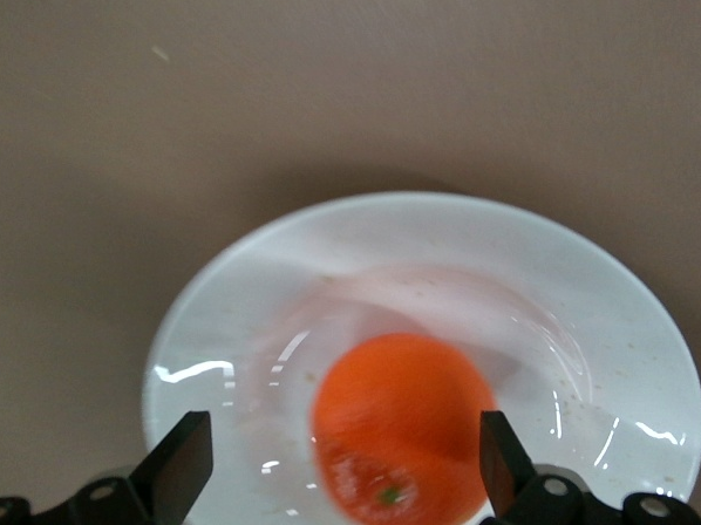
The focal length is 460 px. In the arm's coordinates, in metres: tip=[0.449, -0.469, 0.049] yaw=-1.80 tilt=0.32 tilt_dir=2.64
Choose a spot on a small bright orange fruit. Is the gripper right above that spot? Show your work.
Small bright orange fruit: pixel (402, 443)
Where the gripper would land: (346, 420)
Error right in the picture ~ 0.020 m
Error up in the picture ~ -0.003 m
Picture right, in the arm's axes = (cos(yaw), sin(yaw)) = (cos(-1.80), sin(-1.80)) = (-0.227, -0.974)
Picture up, in the arm's axes = (-sin(yaw), cos(yaw)) = (0.974, -0.227)
Move = error right * picture right + error up * picture up = 0.020 * (-0.227, -0.974) + (-0.003) * (0.974, -0.227) = (-0.007, -0.019) m
Goal = tip + move = (0.449, -0.469) + (-0.007, -0.019) = (0.442, -0.488) m
Length of the move = sqrt((-0.007)**2 + (-0.019)**2) = 0.02025 m
Lined up (within 0.02 m)? 0.02025 >= 0.02, so no
